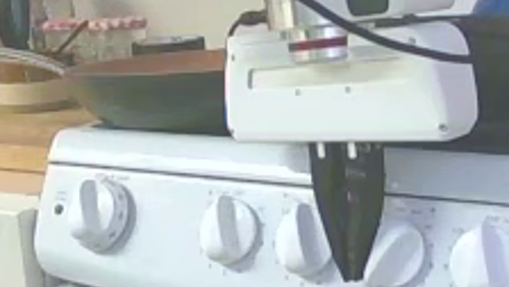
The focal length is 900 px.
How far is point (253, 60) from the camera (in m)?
0.646
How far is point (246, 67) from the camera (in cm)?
65.2
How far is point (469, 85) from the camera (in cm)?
56.5
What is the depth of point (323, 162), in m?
0.622
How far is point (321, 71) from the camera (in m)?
0.608
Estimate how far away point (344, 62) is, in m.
0.595
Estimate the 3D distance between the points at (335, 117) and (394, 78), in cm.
5.7
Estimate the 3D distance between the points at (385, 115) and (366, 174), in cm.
5.4
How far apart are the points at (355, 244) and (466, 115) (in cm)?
12.6
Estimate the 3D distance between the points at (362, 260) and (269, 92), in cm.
13.4
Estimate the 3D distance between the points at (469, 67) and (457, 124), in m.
0.040
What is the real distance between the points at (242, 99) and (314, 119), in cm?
7.1
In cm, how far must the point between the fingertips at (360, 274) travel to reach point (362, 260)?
1.8
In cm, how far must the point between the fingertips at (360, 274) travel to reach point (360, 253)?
2.4
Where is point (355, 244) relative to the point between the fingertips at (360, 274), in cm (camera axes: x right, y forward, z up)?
-0.4, -1.5, 2.4
